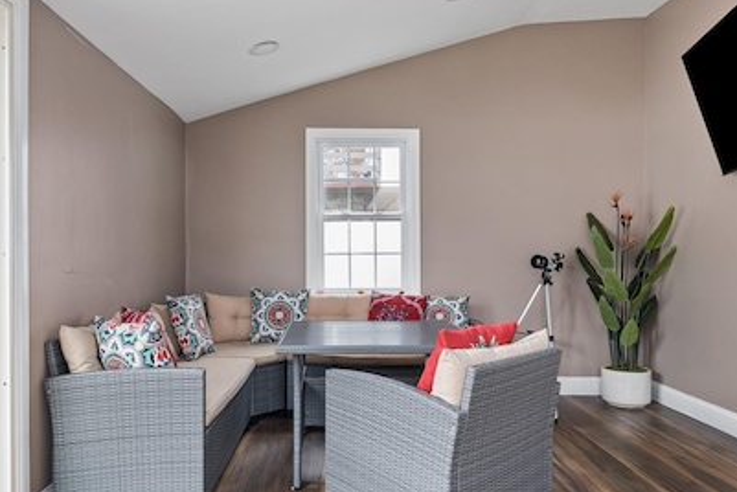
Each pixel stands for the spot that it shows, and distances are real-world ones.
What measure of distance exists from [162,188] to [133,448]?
2.14 meters

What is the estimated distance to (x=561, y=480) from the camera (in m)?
2.90

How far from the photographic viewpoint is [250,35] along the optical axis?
328 centimetres

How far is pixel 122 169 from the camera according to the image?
316cm

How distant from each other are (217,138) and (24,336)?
2.81 metres

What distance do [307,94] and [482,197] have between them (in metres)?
1.68

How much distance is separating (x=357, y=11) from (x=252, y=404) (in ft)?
8.52

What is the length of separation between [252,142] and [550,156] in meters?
2.47

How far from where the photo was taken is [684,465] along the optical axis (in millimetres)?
3151

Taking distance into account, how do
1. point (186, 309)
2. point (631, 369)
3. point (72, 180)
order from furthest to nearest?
point (631, 369) → point (186, 309) → point (72, 180)

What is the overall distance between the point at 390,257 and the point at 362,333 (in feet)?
5.95

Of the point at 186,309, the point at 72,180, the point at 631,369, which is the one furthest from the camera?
the point at 631,369

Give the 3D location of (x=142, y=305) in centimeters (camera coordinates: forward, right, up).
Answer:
(348, -144, -38)

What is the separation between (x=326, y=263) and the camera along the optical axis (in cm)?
472

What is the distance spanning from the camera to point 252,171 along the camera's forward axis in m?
4.64

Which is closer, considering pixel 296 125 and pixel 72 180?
pixel 72 180

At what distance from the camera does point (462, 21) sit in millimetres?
4169

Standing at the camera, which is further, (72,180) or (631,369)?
(631,369)

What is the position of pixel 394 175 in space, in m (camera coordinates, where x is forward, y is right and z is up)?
(4.74, 0.21, 0.59)

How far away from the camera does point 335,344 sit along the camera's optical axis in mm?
2613

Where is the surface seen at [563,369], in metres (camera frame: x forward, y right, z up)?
(4.71, 1.59, -1.02)

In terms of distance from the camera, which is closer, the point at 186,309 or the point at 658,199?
the point at 186,309

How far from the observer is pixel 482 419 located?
1.92 m
